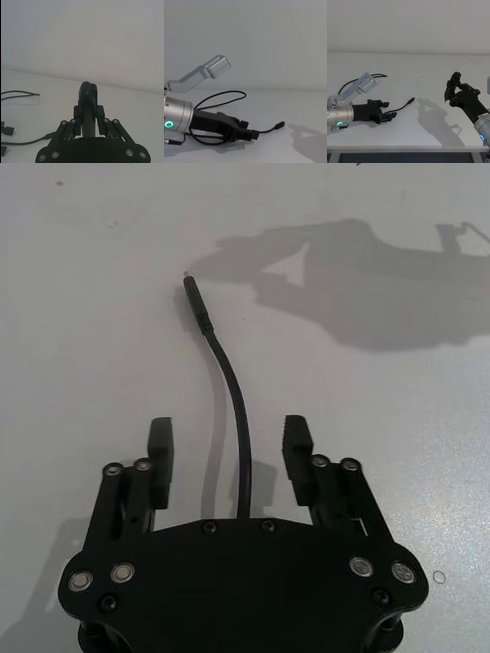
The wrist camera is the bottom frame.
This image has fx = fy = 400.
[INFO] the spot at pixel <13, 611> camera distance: 0.16 m.
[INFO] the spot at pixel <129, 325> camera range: 0.23 m.
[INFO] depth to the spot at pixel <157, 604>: 0.09 m.
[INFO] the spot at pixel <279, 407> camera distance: 0.20 m.
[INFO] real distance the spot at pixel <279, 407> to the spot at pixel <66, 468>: 0.11 m.
